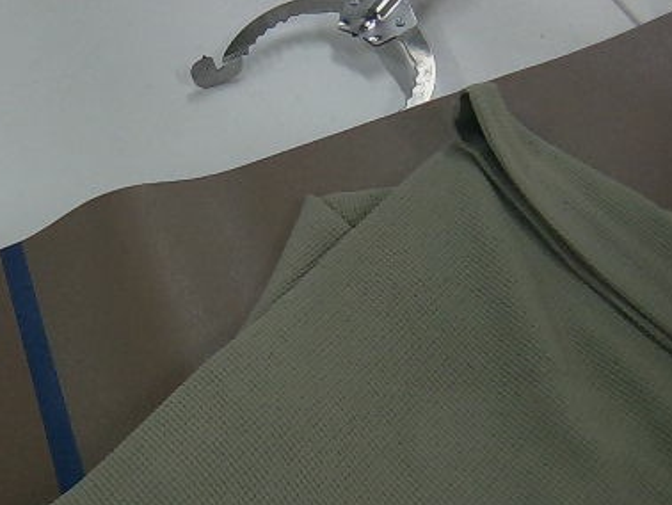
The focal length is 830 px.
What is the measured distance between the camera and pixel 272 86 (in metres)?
0.546

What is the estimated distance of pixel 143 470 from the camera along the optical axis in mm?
284

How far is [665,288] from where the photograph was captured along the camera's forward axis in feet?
1.089

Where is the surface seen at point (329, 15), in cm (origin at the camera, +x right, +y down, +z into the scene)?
(-0.5, -16.2, 58.4)

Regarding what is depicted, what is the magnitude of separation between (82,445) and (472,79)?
0.360 meters

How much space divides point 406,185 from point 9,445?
0.193 meters

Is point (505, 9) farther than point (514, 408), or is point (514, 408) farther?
point (505, 9)

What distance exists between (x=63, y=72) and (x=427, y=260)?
337mm

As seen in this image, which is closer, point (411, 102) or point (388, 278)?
point (388, 278)

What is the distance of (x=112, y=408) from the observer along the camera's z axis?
11.98 inches

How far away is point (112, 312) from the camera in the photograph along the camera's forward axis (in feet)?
1.075

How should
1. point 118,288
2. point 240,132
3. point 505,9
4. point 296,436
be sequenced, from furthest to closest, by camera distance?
point 505,9 → point 240,132 → point 118,288 → point 296,436

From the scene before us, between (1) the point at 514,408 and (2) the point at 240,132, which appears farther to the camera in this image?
(2) the point at 240,132

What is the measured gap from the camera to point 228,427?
0.980 ft

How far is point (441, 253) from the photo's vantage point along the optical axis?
1.115 ft

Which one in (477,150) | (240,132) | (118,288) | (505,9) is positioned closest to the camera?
(118,288)

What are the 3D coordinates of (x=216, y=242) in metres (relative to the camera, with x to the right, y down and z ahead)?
(-0.051, -0.004, 0.348)

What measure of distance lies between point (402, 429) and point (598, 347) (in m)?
0.081

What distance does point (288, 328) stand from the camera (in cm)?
32.4

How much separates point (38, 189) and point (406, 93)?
23.9cm

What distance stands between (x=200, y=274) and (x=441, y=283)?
0.321ft

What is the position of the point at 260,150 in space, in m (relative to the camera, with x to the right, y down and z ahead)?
(-0.047, -0.063, 0.517)

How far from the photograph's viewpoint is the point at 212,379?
31.0cm
